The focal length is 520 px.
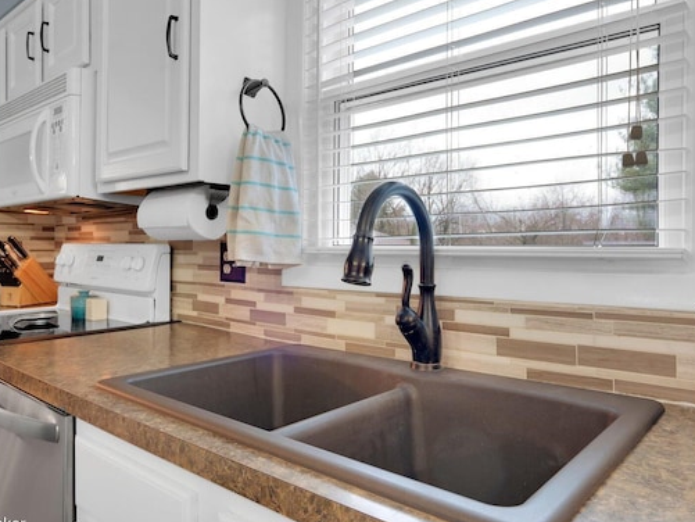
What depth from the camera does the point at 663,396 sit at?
38.1 inches

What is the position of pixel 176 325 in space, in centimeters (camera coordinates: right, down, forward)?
(-62, 23, 187)

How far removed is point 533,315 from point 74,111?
5.31 ft

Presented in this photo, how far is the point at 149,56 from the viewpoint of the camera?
1.48 meters

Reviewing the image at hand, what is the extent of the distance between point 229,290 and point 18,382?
2.30 feet

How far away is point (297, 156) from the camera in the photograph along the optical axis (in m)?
1.56

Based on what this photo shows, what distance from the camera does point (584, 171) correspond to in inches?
44.2

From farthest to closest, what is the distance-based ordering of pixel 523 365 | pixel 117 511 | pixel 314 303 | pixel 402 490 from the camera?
pixel 314 303, pixel 523 365, pixel 117 511, pixel 402 490

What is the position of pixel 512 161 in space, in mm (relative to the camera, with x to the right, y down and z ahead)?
(369, -223, 1195)

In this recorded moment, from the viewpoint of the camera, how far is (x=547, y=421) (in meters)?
0.97

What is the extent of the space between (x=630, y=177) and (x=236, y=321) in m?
1.20

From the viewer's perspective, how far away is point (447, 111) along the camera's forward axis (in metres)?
1.26

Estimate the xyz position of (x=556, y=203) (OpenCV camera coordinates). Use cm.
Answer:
(45, -12, 115)

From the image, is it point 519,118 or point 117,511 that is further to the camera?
point 519,118

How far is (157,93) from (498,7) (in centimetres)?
93

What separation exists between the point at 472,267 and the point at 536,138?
31 centimetres

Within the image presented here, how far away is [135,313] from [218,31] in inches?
42.3

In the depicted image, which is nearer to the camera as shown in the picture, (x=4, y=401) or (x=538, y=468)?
(x=538, y=468)

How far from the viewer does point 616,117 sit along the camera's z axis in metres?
1.06

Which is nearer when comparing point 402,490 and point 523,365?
point 402,490

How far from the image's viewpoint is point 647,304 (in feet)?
3.24

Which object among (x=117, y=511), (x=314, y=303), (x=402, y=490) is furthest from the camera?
(x=314, y=303)

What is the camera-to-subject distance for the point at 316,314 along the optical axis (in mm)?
1483
